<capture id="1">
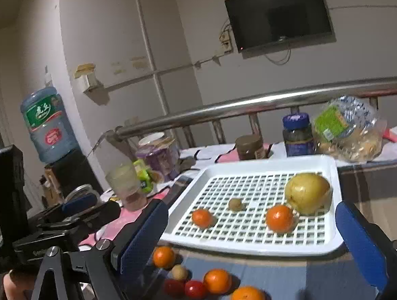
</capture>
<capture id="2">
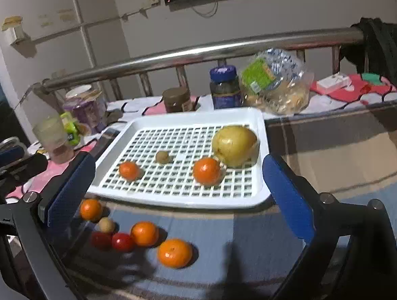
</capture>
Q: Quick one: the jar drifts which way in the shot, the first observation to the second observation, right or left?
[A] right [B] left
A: [B]
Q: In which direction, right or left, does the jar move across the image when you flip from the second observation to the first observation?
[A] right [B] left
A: [A]
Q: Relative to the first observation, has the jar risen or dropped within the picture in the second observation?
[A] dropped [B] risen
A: [B]
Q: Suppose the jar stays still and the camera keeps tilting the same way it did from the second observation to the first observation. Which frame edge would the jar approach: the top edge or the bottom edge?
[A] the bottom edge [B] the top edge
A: [A]
